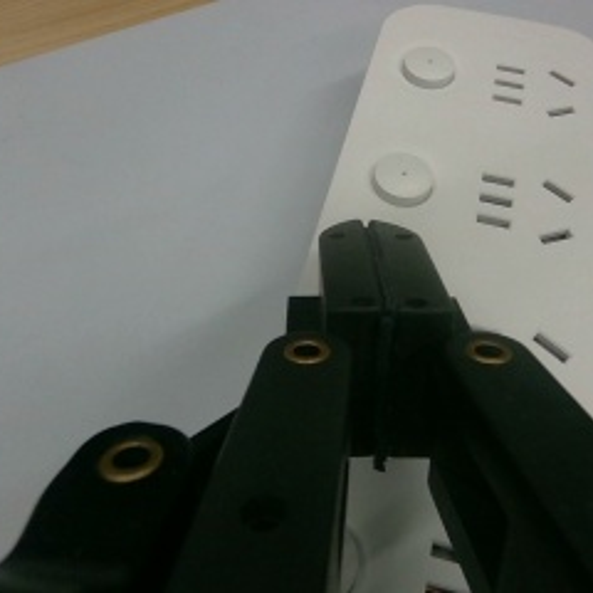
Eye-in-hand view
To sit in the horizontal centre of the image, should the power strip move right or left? left
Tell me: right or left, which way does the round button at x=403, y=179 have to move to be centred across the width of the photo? left
